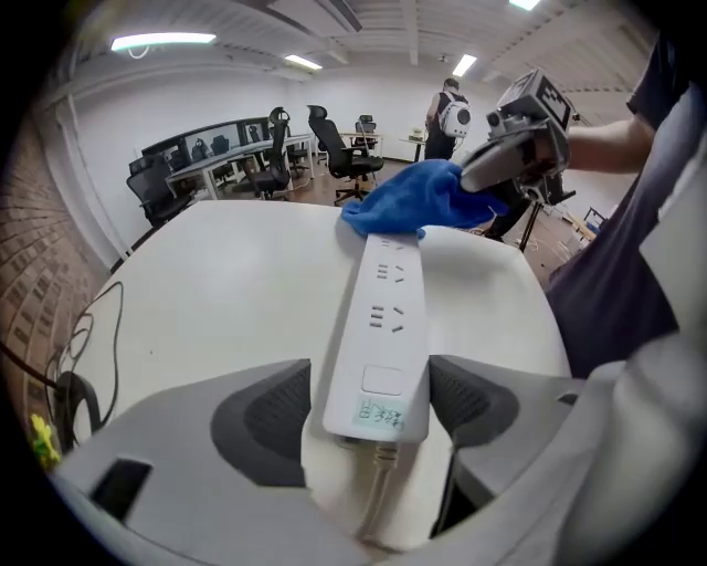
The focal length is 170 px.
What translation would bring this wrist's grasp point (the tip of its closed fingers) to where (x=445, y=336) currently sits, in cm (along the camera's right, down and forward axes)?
(5.8, -0.2, 2.0)

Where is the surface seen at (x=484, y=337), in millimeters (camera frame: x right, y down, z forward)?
(106, 56, 129)

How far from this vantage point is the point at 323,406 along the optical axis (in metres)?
0.091

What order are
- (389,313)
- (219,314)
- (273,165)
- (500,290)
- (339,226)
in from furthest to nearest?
(273,165)
(339,226)
(500,290)
(219,314)
(389,313)

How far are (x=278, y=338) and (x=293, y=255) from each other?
102mm

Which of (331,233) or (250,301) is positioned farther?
(331,233)

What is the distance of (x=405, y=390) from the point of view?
0.256 feet

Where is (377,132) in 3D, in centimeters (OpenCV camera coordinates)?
(23.0, -357.5, 335.4)

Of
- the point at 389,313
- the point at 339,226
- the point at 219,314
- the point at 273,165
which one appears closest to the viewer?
the point at 389,313

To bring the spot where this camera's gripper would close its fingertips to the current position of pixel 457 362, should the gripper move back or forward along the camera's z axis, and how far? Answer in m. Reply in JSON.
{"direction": "back", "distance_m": 0.037}

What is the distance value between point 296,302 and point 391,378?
0.346 ft

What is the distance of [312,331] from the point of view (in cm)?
12.7

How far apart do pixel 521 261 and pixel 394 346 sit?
27.2 cm

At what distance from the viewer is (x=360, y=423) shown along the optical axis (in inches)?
2.60

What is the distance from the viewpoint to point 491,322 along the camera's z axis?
0.141 m

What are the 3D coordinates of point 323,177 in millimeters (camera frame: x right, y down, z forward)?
(-852, -1896, 2854)

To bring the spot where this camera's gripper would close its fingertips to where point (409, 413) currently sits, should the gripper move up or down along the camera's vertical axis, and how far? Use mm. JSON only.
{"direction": "down", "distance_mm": 19}

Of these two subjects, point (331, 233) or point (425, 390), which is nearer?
point (425, 390)

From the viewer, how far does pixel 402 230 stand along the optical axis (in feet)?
0.588

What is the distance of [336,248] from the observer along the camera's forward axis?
201 mm

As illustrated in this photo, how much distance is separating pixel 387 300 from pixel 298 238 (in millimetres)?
161

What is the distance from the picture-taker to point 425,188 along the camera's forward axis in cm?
15.4

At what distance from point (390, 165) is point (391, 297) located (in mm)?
4433

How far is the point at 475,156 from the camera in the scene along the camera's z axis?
154 mm

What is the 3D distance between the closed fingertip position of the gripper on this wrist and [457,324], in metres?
0.080

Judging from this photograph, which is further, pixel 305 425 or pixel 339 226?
pixel 339 226

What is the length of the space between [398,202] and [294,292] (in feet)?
0.463
